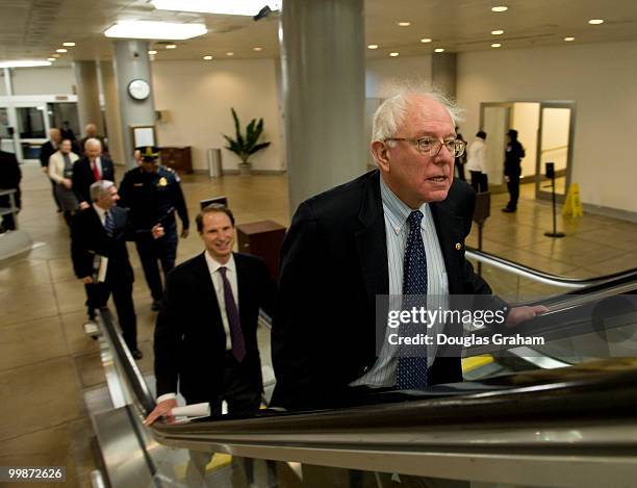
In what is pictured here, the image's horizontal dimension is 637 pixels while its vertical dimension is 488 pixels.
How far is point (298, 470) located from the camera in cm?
191

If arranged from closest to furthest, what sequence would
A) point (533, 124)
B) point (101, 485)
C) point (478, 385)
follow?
point (478, 385)
point (101, 485)
point (533, 124)

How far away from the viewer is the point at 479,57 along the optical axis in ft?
50.1

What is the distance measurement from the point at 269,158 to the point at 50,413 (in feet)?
50.9

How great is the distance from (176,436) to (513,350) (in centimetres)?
170

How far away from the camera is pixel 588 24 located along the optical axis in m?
9.10

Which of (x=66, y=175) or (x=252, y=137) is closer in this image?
(x=66, y=175)

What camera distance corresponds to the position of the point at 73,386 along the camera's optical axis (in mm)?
5086

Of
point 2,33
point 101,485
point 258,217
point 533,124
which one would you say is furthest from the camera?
point 533,124

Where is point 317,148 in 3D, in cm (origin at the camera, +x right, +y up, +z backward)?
(0, 87, -495)

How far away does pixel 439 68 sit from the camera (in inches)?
624

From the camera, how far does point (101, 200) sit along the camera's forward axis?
207 inches

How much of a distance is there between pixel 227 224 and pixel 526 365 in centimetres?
196

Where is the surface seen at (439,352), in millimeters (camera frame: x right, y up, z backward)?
(447, -399, -2016)

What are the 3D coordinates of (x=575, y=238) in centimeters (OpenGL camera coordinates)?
(480, 10, -1024)

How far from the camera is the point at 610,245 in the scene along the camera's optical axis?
9.77 meters

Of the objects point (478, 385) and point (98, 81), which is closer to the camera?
point (478, 385)

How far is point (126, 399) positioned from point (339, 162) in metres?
2.75

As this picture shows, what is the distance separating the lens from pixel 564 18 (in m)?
8.44

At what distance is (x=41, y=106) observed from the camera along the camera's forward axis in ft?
80.7

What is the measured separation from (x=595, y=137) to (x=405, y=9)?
270 inches

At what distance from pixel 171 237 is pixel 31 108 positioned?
2237 cm

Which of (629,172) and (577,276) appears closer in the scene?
(577,276)
